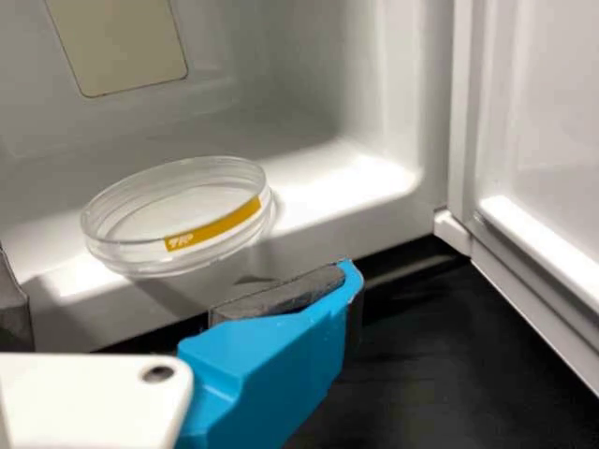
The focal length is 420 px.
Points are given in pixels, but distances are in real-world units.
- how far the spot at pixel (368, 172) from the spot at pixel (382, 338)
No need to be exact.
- 104 millimeters
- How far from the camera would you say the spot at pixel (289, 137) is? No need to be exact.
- 344 millimeters
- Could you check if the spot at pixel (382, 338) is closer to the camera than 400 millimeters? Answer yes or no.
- Yes
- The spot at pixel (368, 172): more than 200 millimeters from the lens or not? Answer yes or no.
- Yes
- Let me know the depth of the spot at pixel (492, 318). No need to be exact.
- 260 millimeters
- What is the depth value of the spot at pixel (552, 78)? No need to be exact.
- 148 millimeters
